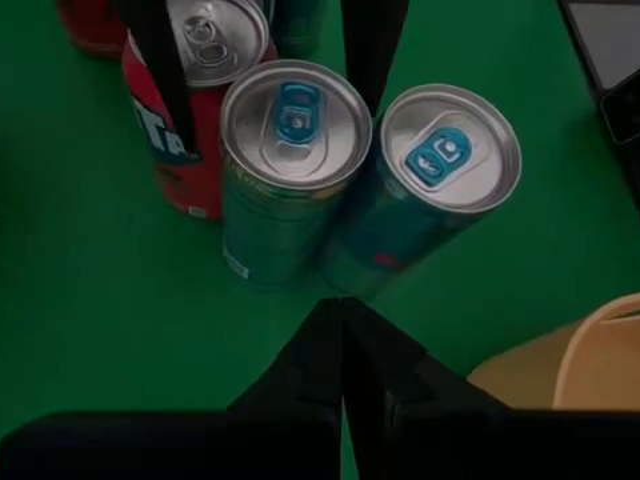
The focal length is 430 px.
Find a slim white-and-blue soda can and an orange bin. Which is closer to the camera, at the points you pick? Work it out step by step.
Slim white-and-blue soda can: at (440, 172), depth ≈ 15.1 cm
Orange bin: at (627, 360), depth ≈ 27.5 cm
Compare the depths: 15.1 < 27.5
Answer: slim white-and-blue soda can
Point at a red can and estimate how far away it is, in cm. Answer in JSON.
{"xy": [218, 26], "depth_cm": 17.4}
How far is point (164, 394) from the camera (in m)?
0.235
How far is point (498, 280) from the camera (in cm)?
28.5
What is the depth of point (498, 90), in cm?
34.1
